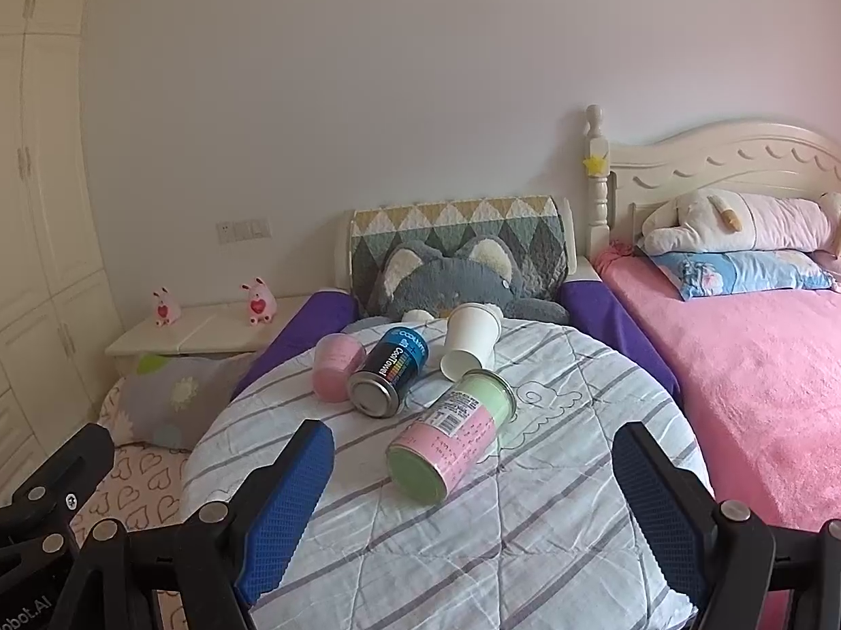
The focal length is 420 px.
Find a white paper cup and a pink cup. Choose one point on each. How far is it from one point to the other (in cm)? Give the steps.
White paper cup: at (471, 341), depth ≈ 50.8 cm
Pink cup: at (336, 365), depth ≈ 47.8 cm
Gap in the image plane ≈ 16.1 cm
Depth gap = 50.8 - 47.8 = 3.0 cm
Distance = √(gap in the image plane² + depth gap²) = √(16.1² + 3.0²) = 16.4 cm
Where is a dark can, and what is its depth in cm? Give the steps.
Location: (388, 371)
Edges: (366, 356), (410, 385)
Size in the image = √((410 - 366)² + (385 - 356)²) = 53 px
Real size ≈ 5.9 cm
Distance from the camera = focal length · real size / size in the image = 420 · 5.9 / 53 = 46.8 cm
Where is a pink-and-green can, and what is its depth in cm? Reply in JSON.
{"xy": [451, 441], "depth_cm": 33.9}
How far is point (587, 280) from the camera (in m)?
1.191
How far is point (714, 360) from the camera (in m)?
0.759
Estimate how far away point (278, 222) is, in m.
1.418
